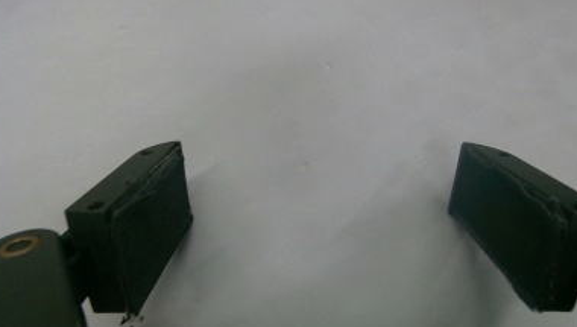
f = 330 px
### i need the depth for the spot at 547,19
Approx. 5.3 in

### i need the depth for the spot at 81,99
Approx. 4.7 in

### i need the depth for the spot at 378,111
Approx. 4.6 in

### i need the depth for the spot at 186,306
Approx. 3.6 in

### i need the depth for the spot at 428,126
Approx. 4.5 in

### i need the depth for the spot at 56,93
Approx. 4.8 in

